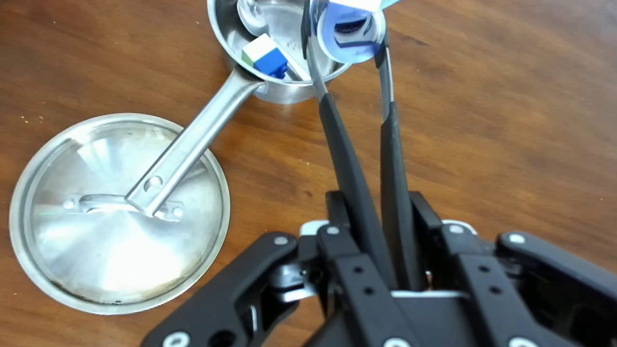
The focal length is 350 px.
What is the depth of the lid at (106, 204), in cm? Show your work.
True span ≈ 19.4 cm
Endpoints: (40, 149), (197, 280)
Span in the image = √((197 − 40)² + (280 − 149)²) = 204 px
Distance from the camera = focal length × true span ÷ span in the image = 350 × 19.4 ÷ 204 = 33.3 cm
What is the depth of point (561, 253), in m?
0.11
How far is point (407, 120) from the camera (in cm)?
43.9
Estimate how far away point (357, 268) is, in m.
0.10
